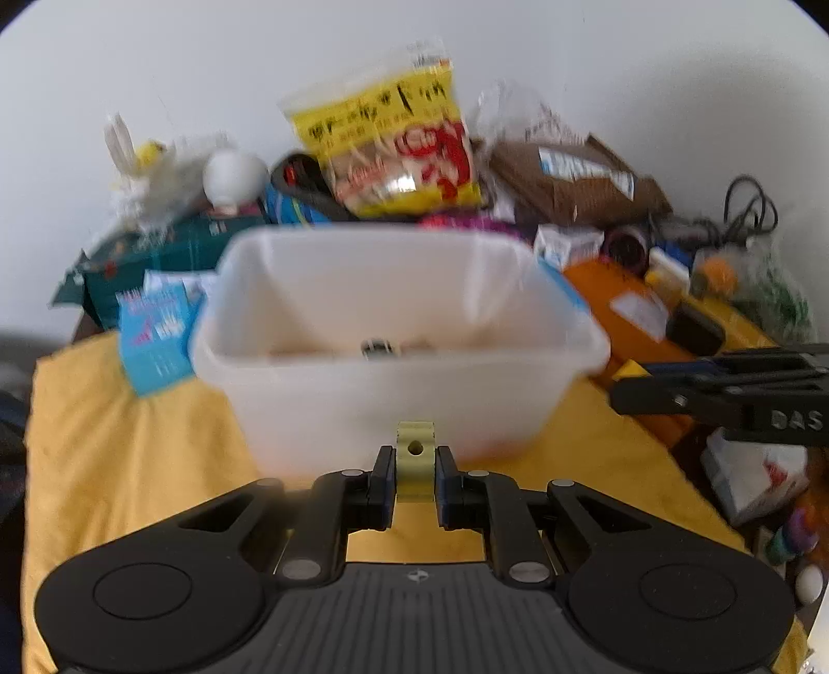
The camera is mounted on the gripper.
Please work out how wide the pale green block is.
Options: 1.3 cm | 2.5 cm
1.3 cm
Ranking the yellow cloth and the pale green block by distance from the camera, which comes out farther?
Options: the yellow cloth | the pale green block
the yellow cloth
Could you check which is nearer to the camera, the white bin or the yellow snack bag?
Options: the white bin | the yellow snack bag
the white bin
